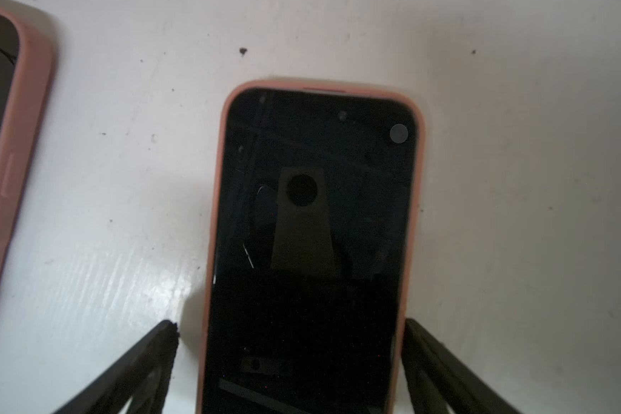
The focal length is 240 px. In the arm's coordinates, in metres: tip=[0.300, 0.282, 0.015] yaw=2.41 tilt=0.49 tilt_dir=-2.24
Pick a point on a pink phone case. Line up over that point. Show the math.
Pink phone case: at (25, 98)
Spot straight below the gripper: (284, 334)
Error right in the picture ≈ -0.101 m
Error up in the picture ≈ 0.087 m
Picture right, in the arm's axes = (cos(yaw), sin(yaw)) = (cos(2.41), sin(2.41)) = (-0.744, 0.668)
Picture up, in the arm's axes = (-sin(yaw), cos(yaw)) = (-0.668, -0.744)
Move = error right × picture right + error up × picture up = -0.101 × (-0.744, 0.668) + 0.087 × (-0.668, -0.744) = (0.017, -0.132) m
Target = tip + move = (0.300, 0.282) + (0.017, -0.132) = (0.317, 0.150) m
Length of the move = √(0.017² + (-0.132)²) = 0.133 m
Lined up already (within 0.02 m)? 0.133 ≥ 0.02, so no
